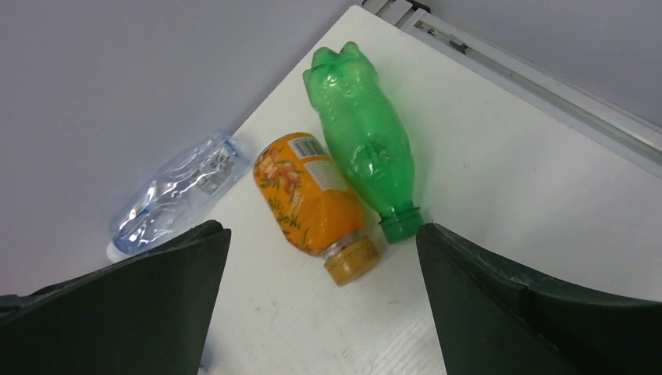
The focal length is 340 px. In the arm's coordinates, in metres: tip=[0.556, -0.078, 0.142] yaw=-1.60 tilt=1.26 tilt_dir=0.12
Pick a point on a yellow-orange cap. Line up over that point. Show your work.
Yellow-orange cap: at (354, 259)
Where the gripper would land: (394, 263)
Gap right in the image ≈ -0.020 m
Gap up in the image ≈ 0.000 m
Image right, in the arm's axes = (cos(yaw), sin(yaw)) = (cos(-1.60), sin(-1.60)) = (-0.029, -1.000)
Image up, in the arm's axes = (-sin(yaw), cos(yaw)) = (1.000, -0.029)
Move = gap right × image right + gap up × image up = -0.020 × (-0.029, -1.000) + 0.000 × (1.000, -0.029) = (0.001, 0.020) m
Target = tip + move = (0.556, -0.078) + (0.001, 0.020) = (0.557, -0.058) m
Length of the move = √(0.001² + 0.020²) = 0.02002 m
Lined up already (within 0.02 m)? 0.02002 ≥ 0.02, so no
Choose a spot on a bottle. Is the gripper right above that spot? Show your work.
Bottle: at (366, 138)
Where the gripper would land: (394, 263)
Gap right in the image ≈ -0.002 m
Gap up in the image ≈ 0.084 m
Image right, in the arm's axes = (cos(yaw), sin(yaw)) = (cos(-1.60), sin(-1.60)) = (-0.029, -1.000)
Image up, in the arm's axes = (-sin(yaw), cos(yaw)) = (1.000, -0.029)
Move = gap right × image right + gap up × image up = -0.002 × (-0.029, -1.000) + 0.084 × (1.000, -0.029) = (0.084, 0.000) m
Target = tip + move = (0.556, -0.078) + (0.084, 0.000) = (0.640, -0.078) m
Length of the move = √(0.084² + 0.000²) = 0.084 m
Lined up (within 0.02 m)? 0.084 ≥ 0.02, so no
